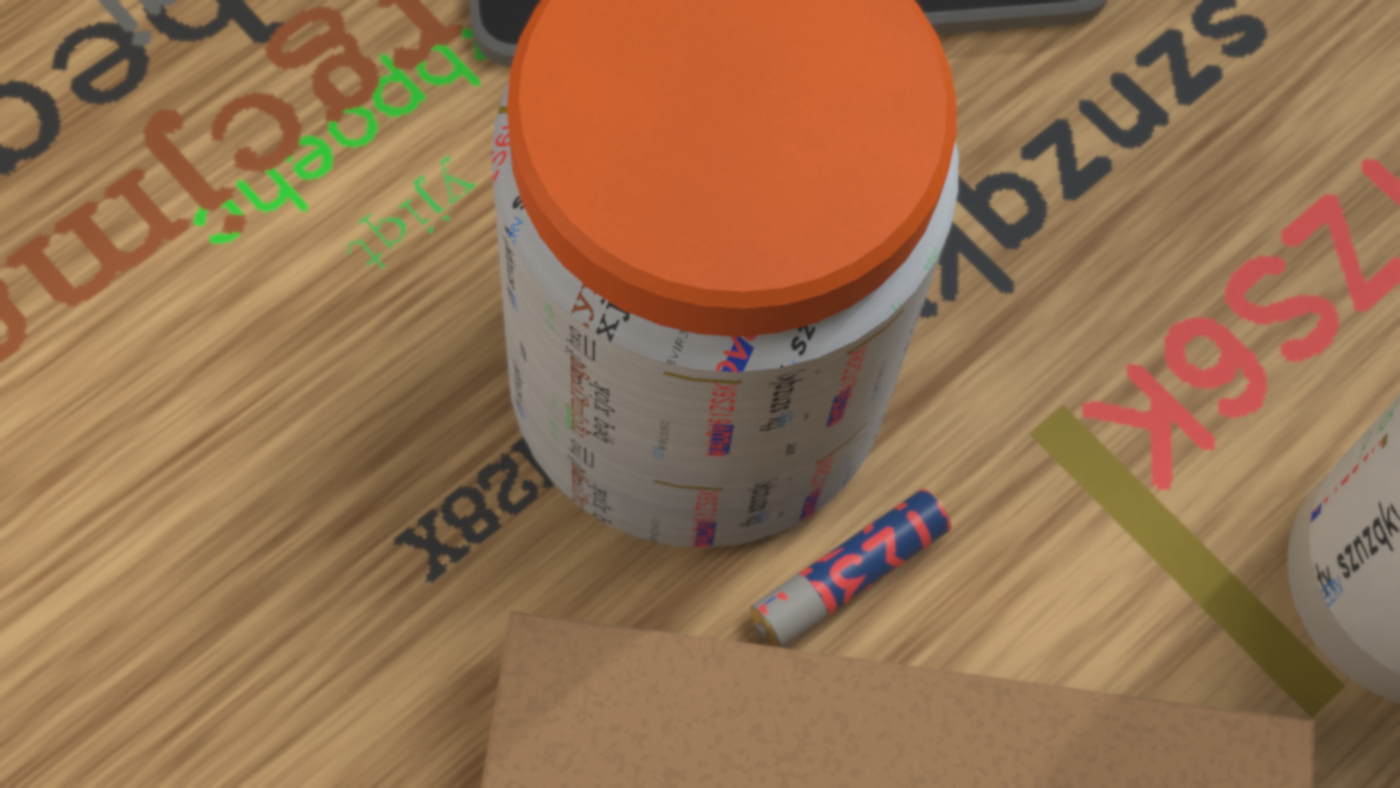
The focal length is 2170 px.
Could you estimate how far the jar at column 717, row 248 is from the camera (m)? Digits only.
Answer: 0.340
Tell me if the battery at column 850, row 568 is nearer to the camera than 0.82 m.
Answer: Yes
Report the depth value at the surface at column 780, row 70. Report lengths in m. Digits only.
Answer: 0.352
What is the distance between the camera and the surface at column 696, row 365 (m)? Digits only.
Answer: 0.353
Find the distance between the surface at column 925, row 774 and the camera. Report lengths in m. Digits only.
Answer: 0.397
